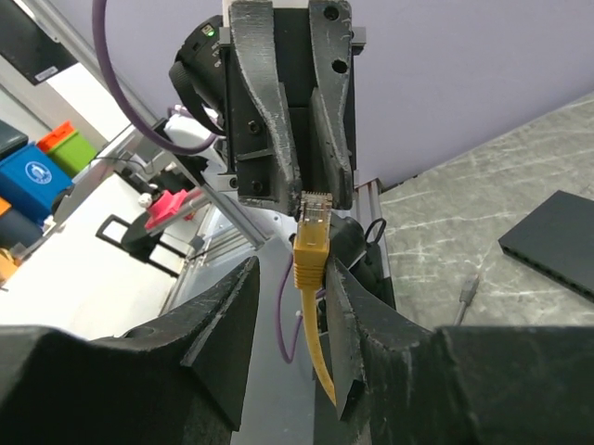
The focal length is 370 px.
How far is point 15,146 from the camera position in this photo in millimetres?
2394

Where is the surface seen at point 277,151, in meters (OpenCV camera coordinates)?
(-0.010, -0.025, 0.131)

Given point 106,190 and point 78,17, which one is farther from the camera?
point 106,190

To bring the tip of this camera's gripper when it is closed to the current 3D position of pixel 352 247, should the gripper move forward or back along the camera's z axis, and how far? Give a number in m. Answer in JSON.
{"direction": "forward", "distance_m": 0.306}

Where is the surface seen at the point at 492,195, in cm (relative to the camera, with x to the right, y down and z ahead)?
(28.0, -3.8, 54.1)

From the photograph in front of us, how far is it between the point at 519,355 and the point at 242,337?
0.092 meters

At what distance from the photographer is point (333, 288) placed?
11.3cm

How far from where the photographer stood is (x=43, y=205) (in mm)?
2362

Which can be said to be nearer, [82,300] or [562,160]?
[562,160]

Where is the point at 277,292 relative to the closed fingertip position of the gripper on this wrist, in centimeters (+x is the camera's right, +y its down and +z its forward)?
(-4.4, 11.3, 52.1)

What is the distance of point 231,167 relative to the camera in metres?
0.203

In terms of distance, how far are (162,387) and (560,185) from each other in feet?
1.850

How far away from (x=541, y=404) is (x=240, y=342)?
91 millimetres

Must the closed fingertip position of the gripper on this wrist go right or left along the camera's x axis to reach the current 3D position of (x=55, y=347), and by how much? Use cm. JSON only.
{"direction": "left", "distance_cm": 1.9}

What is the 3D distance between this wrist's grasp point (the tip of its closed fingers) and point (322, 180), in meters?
0.038

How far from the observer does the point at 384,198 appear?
27.35 inches

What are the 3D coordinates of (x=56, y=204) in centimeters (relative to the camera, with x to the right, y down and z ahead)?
(-48.9, -3.2, 71.3)

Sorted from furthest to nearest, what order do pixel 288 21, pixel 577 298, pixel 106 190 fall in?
pixel 106 190
pixel 577 298
pixel 288 21

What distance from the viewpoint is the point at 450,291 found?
464mm

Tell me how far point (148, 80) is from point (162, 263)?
1.624 meters

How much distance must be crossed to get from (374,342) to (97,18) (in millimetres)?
238

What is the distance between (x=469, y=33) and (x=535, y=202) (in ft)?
0.980

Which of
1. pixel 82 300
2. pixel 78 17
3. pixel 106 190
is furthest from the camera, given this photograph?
pixel 106 190

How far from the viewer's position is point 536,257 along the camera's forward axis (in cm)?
40.1

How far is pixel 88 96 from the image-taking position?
117.34 inches

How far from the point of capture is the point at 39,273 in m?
2.022

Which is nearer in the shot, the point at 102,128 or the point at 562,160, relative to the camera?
the point at 562,160
